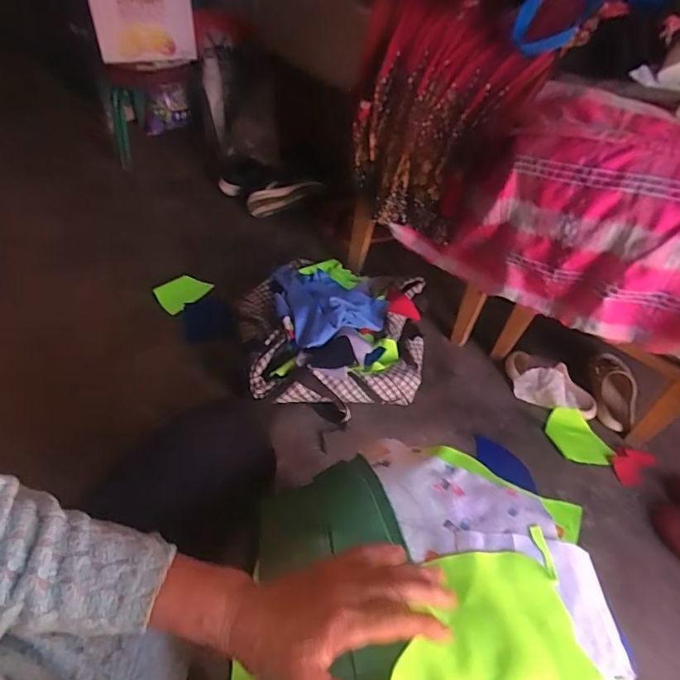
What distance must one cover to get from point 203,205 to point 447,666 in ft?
4.364

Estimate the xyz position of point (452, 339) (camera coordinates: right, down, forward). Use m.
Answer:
(0.294, -0.001, 1.236)

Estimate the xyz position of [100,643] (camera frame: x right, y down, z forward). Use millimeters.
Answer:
(-203, 257, 403)

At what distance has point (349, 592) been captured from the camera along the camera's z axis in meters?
0.344

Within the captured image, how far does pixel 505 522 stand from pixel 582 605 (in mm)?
90

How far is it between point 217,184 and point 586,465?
1.225 meters

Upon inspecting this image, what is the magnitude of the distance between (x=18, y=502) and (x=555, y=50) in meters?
0.937

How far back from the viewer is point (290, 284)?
1.179m

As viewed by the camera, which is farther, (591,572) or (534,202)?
(534,202)

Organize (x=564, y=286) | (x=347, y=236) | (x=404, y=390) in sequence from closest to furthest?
(x=564, y=286)
(x=404, y=390)
(x=347, y=236)

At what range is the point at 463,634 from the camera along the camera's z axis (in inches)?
15.44

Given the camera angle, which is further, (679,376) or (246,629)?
(679,376)

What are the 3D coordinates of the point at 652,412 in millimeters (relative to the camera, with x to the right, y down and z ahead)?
(663, 154, 1010)

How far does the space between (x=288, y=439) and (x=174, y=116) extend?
1.242m

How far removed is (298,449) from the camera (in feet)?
3.330

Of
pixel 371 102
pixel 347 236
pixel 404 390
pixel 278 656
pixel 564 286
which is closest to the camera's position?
pixel 278 656

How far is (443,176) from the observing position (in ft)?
3.050

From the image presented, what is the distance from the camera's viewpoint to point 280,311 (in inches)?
42.82

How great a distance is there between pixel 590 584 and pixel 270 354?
0.741 meters

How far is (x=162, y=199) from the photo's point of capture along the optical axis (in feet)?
4.969

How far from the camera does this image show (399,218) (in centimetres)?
106.0

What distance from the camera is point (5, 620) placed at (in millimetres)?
318

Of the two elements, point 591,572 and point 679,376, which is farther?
point 679,376
